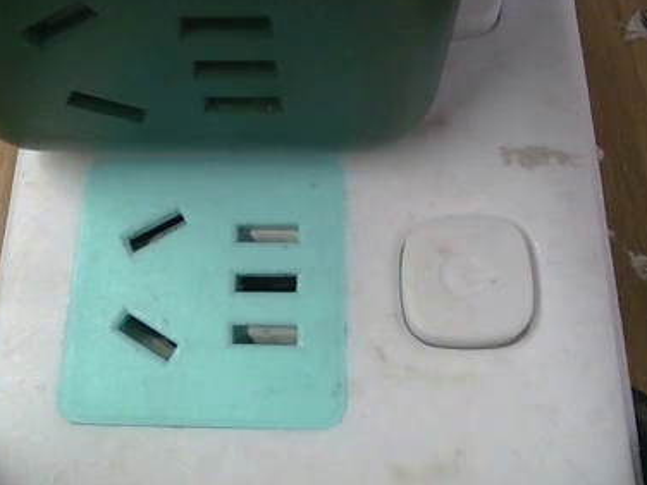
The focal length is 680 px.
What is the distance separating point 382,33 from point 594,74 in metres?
0.095

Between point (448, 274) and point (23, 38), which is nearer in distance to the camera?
point (23, 38)

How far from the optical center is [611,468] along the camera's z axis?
0.077 metres

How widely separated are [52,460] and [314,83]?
52 millimetres

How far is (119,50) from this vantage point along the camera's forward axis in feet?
0.203

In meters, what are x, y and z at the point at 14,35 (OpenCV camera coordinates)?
(-0.028, -0.019, 0.059)

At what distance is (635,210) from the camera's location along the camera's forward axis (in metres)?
0.128

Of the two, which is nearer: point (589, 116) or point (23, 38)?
point (23, 38)

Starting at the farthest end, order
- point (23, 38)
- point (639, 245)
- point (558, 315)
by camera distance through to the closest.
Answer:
point (639, 245), point (558, 315), point (23, 38)

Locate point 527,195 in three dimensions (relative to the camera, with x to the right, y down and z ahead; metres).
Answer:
(0.025, -0.006, 0.084)

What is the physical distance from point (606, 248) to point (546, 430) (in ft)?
0.075

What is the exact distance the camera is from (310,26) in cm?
5.9

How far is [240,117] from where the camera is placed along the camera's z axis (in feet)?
0.242

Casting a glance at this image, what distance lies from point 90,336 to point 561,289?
56 mm

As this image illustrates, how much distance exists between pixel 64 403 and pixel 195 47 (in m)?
0.045

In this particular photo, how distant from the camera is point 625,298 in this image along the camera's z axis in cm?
12.3

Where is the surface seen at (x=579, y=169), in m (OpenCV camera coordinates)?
(0.032, -0.009, 0.085)

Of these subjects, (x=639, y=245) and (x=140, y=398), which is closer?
(x=140, y=398)

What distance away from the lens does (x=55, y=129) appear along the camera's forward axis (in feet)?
0.249

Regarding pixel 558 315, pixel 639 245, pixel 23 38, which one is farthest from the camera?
pixel 639 245

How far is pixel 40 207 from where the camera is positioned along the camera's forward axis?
0.282 ft

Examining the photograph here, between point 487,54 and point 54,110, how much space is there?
2.20 inches

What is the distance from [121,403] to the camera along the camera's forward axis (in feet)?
0.257
